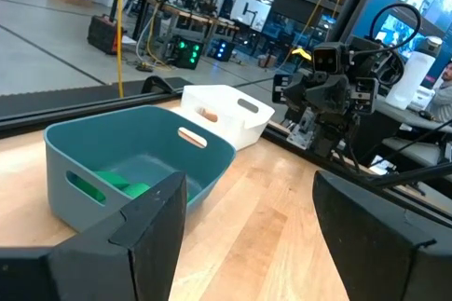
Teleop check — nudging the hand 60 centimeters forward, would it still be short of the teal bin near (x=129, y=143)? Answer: Nope.
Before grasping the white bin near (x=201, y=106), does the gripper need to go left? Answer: Yep.
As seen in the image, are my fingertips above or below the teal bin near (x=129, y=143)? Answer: Below.
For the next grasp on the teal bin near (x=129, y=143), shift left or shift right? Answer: Left.
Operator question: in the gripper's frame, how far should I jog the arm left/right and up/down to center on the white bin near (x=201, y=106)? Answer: Left 4.4 centimeters, down 8.2 centimeters.
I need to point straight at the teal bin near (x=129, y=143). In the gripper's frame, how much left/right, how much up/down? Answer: Left 13.3 centimeters, down 9.2 centimeters.
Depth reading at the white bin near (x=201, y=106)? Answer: 55.0 centimeters.
